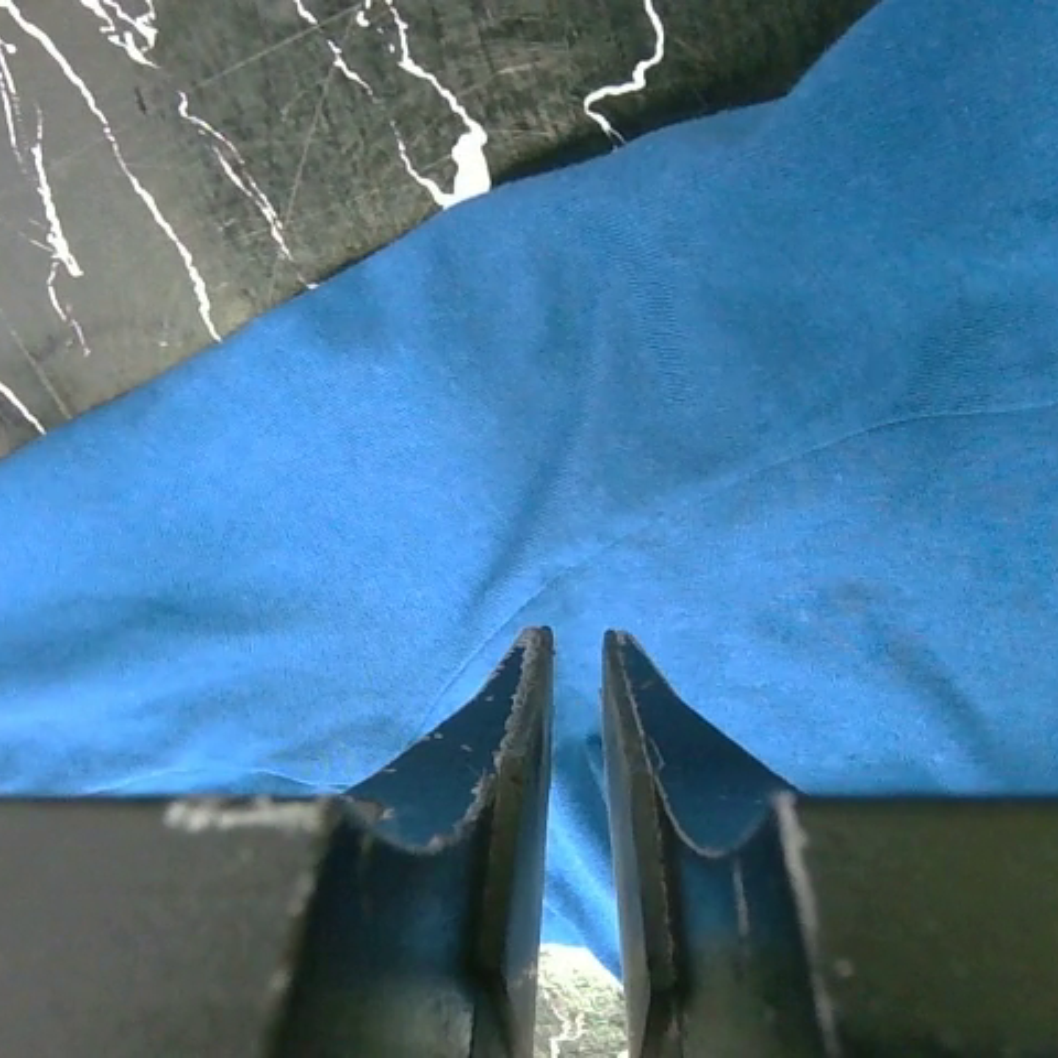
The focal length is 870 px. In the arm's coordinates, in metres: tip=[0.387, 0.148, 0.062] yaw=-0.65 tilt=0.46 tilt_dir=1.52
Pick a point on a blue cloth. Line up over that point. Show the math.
Blue cloth: pixel (862, 391)
Where the gripper would land: (628, 537)
Gap right in the picture ≈ 0.042 m
Gap up in the picture ≈ 0.038 m
Picture right, in the arm's axes = (cos(yaw), sin(yaw)) = (cos(-0.65), sin(-0.65)) = (0.796, -0.605)
Picture up, in the arm's axes = (-sin(yaw), cos(yaw)) = (0.605, 0.796)
Move = gap right × picture right + gap up × picture up = 0.042 × (0.796, -0.605) + 0.038 × (0.605, 0.796) = (0.056, 0.005) m
Target = tip + move = (0.387, 0.148) + (0.056, 0.005) = (0.443, 0.153) m
Distance to move = √(0.056² + 0.005²) = 0.056 m
Lined up already (within 0.02 m)? 0.056 ≥ 0.02, so no
